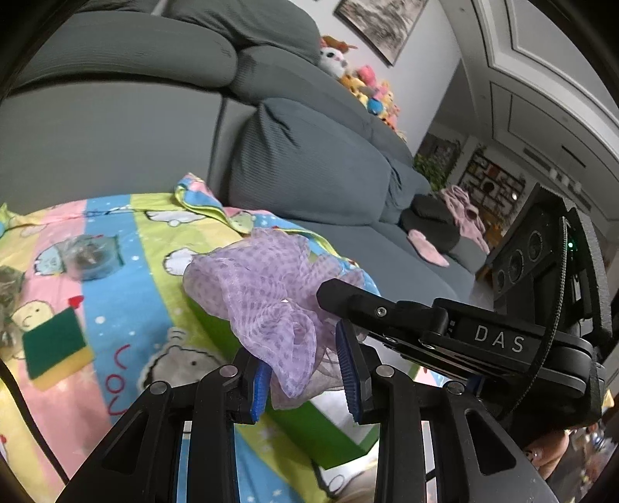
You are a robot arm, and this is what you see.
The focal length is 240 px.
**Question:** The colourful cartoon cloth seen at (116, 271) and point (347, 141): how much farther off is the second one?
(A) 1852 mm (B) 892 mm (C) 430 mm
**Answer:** C

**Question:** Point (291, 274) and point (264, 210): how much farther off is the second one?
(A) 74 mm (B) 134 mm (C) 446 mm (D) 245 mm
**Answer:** C

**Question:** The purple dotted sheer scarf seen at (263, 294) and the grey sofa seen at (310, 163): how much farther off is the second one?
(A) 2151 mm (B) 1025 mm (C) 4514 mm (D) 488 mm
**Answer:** D

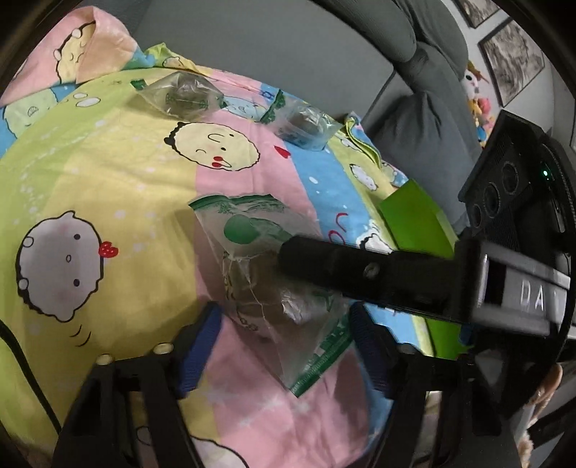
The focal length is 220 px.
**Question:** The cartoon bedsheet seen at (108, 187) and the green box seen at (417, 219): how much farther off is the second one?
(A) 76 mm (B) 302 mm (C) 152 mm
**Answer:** C

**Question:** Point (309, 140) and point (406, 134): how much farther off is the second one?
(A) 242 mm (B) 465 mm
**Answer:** A

